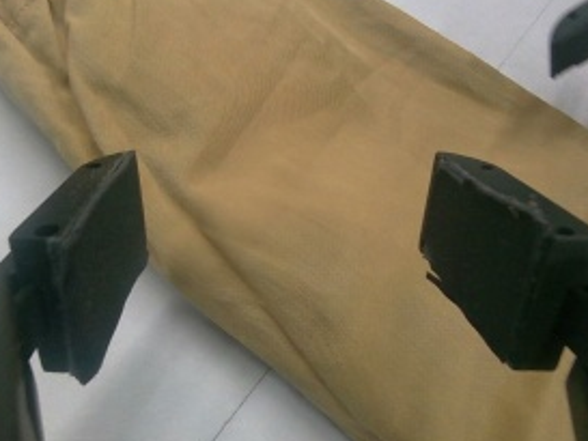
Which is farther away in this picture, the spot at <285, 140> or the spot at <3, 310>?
The spot at <285, 140>
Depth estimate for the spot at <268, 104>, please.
Approx. 16.0 centimetres
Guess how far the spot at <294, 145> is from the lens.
Approx. 16.3 centimetres
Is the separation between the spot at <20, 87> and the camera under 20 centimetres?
Yes
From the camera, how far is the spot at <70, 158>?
Approx. 14.0 centimetres
